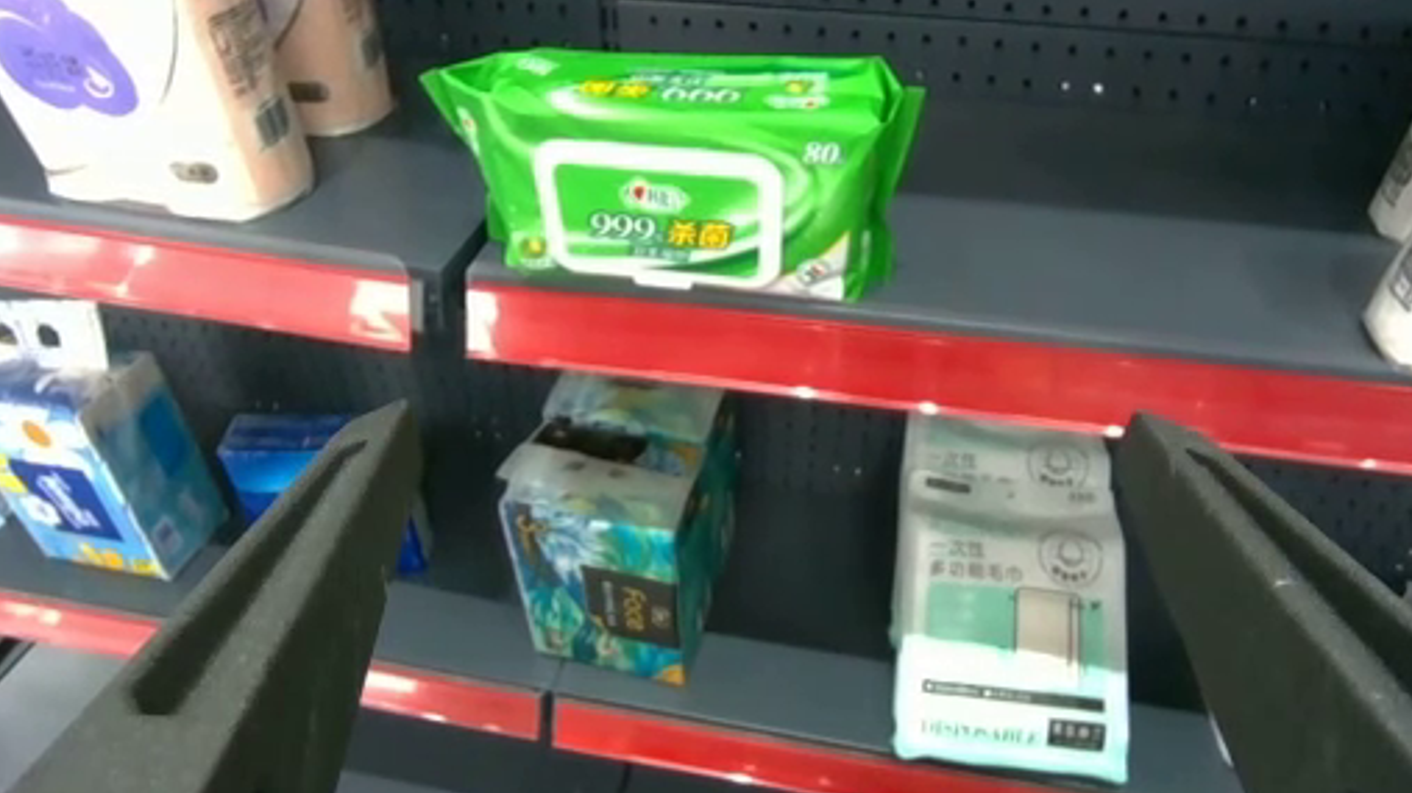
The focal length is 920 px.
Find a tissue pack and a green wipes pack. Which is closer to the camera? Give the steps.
Tissue pack: at (79, 438), depth ≈ 69.5 cm
Green wipes pack: at (686, 171), depth ≈ 40.0 cm
Compare the depths: 40.0 < 69.5
Answer: green wipes pack
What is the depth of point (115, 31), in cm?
43.2
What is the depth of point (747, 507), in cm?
87.9
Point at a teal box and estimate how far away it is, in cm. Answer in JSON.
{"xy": [625, 474], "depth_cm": 64.4}
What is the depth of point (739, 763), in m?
0.702
